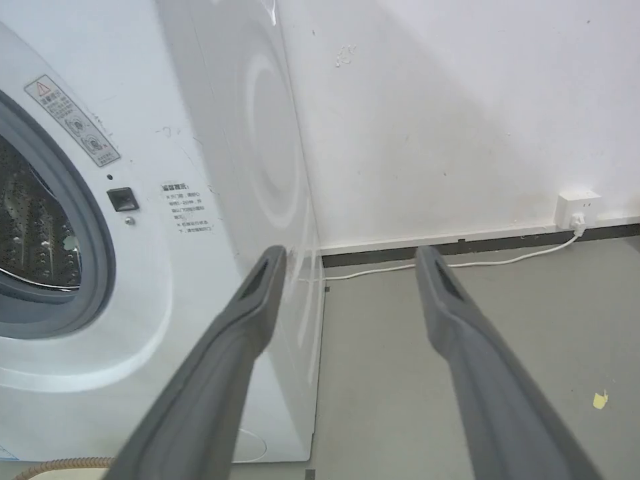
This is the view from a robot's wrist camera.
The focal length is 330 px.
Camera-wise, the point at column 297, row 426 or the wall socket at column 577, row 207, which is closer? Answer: point at column 297, row 426
